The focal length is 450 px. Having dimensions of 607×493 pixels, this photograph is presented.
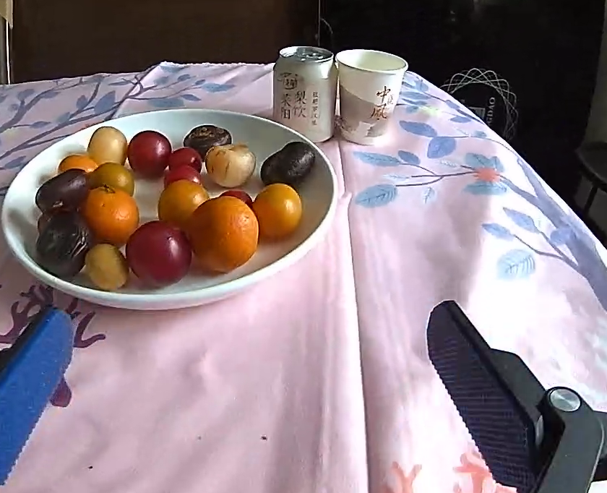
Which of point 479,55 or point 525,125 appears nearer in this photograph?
point 479,55

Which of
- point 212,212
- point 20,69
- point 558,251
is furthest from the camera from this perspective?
point 20,69

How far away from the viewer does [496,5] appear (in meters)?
1.03

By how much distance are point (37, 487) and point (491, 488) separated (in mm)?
218

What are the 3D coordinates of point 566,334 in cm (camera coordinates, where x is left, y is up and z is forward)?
(-17.2, -6.2, 25.1)

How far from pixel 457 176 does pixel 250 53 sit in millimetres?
882

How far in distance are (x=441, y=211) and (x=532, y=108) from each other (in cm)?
111.9

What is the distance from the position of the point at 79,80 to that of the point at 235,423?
54.7 centimetres

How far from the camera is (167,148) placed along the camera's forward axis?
14.22 inches

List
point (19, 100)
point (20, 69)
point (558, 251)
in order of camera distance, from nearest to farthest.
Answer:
point (558, 251)
point (19, 100)
point (20, 69)

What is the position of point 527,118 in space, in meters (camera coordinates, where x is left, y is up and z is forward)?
(-0.708, 0.370, 1.225)

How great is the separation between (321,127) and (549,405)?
15.32 inches

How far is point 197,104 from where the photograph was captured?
0.50 m

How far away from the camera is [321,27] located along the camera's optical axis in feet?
3.38

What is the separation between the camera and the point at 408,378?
9.28 inches

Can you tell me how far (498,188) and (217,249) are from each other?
252 mm

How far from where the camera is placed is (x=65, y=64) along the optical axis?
102.2cm

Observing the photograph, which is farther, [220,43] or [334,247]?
[220,43]

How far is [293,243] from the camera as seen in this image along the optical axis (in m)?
0.30

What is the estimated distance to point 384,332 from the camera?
0.861 feet

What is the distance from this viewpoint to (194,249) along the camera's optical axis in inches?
10.58

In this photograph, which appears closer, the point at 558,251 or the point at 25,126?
the point at 558,251

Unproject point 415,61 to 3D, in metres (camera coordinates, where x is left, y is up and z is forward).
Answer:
(-0.312, 0.487, 1.102)
